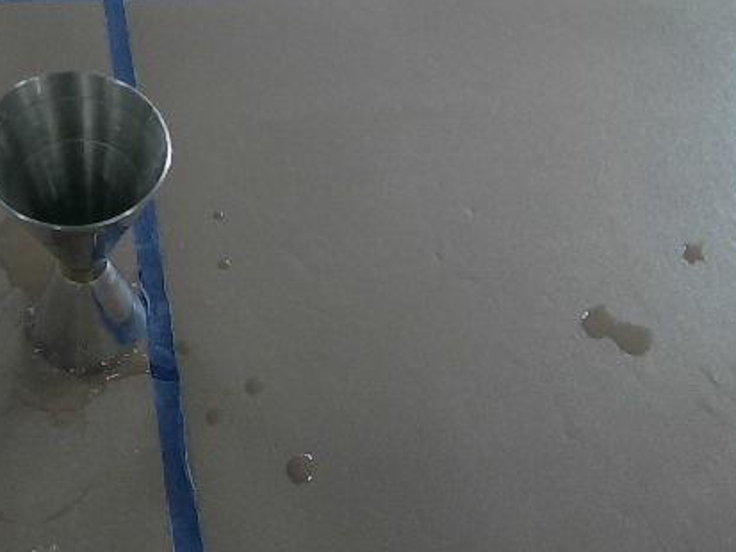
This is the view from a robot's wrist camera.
Of the pair the point at (129, 8) and the point at (603, 506), the one farther out is the point at (129, 8).
The scene depth at the point at (660, 515) is 33 centimeters.
The point at (587, 488) lies at roughly 32 centimeters from the camera.
From the point at (587, 488) to the point at (660, 515) it is 3 centimeters.
The point at (526, 437) sits 33 centimeters from the camera.
Along the camera's viewing axis, the point at (273, 196) is 35 centimeters out.
The camera is separated from the point at (287, 383) by 31 centimeters.
